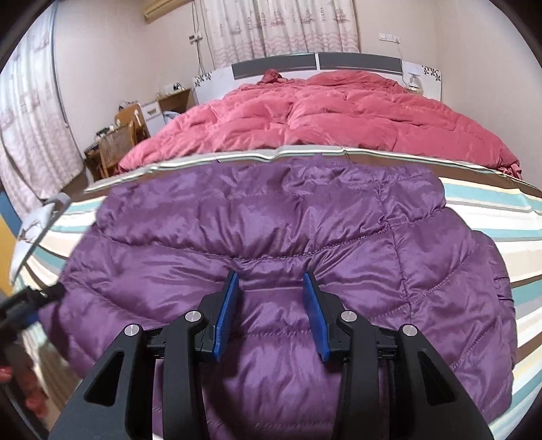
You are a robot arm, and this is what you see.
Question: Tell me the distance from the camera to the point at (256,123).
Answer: 62.3 centimetres

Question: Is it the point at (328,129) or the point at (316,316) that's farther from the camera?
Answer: The point at (328,129)

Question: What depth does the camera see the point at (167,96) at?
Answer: 184.9 centimetres

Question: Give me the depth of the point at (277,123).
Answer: 65.4 centimetres

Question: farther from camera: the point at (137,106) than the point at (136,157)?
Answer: Yes

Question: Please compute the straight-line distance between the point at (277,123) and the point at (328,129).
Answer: 22.7 centimetres

